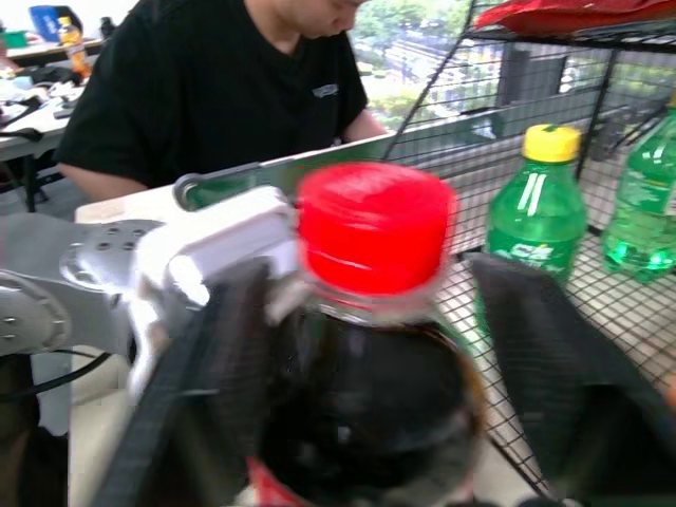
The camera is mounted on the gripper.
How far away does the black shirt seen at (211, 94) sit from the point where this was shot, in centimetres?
~64.3 cm.
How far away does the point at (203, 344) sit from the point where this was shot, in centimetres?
~7.0 cm.
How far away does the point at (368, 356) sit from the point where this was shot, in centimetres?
~8.3 cm.
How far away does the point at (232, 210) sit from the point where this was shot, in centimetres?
~12.7 cm.
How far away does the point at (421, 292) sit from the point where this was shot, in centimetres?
~7.6 cm.
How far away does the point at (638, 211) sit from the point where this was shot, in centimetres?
~33.2 cm.
